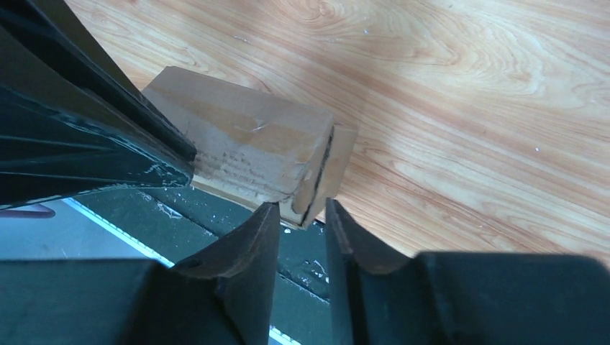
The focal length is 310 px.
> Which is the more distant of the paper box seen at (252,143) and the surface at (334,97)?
The surface at (334,97).
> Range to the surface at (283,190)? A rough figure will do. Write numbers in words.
One hundred thirty-nine millimetres.
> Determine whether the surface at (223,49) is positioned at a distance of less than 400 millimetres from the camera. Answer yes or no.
Yes.
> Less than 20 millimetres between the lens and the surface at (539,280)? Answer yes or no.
No.
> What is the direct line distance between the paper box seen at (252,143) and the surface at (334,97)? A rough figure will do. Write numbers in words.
One hundred thirty millimetres.
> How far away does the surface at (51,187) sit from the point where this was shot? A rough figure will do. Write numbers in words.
One hundred fifteen millimetres.
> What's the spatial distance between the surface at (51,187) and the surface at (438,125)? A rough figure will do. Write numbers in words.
Two hundred forty millimetres.
